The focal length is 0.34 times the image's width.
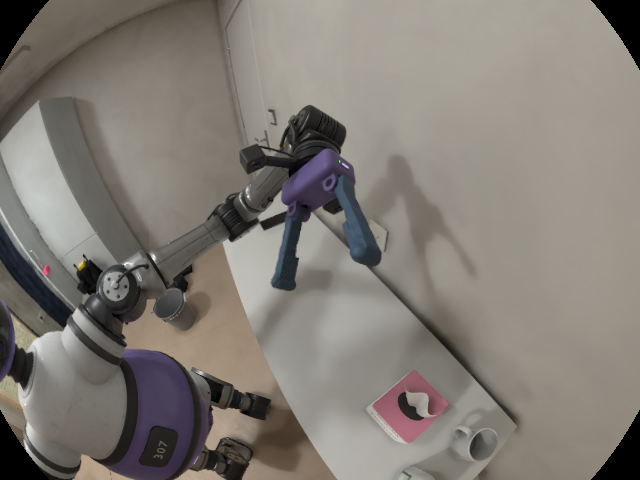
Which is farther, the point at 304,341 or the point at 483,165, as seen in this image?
the point at 304,341

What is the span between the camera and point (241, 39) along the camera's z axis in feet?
3.006

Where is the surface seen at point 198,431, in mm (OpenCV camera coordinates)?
(-291, 459, 319)

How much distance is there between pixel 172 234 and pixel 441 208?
2.564m

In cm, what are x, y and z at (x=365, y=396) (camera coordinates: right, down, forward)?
(10.8, 37.3, 41.9)

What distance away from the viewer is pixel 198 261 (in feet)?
6.394

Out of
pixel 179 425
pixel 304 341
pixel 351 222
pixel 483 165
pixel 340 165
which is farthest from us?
pixel 304 341

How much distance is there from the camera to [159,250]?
35.4 centimetres

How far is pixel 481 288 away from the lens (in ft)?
1.126

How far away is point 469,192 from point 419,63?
24.1cm

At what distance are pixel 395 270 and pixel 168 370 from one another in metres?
0.672

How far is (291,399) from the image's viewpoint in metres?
0.428

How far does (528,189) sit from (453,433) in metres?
0.539

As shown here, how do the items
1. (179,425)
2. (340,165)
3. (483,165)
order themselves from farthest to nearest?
1. (179,425)
2. (483,165)
3. (340,165)

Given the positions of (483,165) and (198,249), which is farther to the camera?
(198,249)

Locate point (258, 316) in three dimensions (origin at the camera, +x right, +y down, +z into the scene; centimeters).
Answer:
(-18.5, 23.0, 61.2)

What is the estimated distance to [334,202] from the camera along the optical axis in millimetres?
260

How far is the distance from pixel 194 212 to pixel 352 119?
7.151ft

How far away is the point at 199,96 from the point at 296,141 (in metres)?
2.013

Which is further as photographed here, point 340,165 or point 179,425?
point 179,425

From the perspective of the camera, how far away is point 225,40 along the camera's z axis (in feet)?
3.844

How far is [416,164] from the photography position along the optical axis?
1.271 ft

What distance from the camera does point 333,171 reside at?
0.214m
